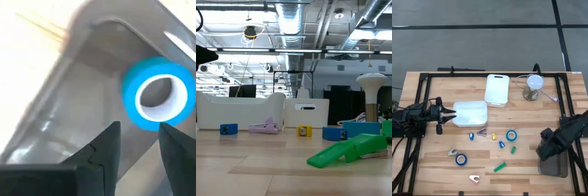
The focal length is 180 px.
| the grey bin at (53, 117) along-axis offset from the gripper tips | 67 millimeters |
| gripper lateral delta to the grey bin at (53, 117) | 83 millimeters left |
